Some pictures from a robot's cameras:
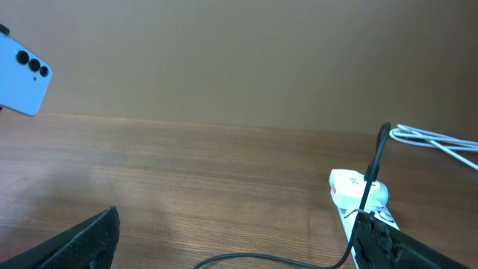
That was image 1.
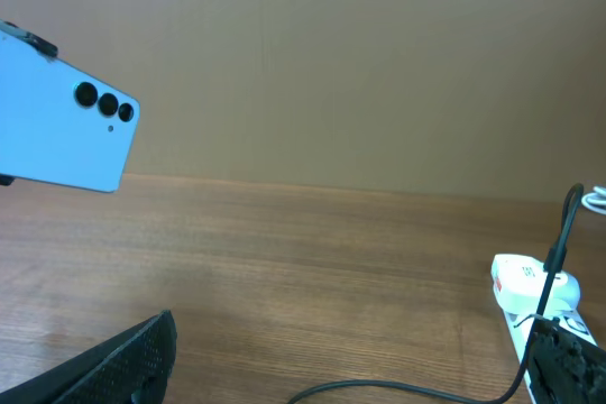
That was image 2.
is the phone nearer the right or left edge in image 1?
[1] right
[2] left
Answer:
[2]
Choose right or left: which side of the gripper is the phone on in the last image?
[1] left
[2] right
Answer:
[1]
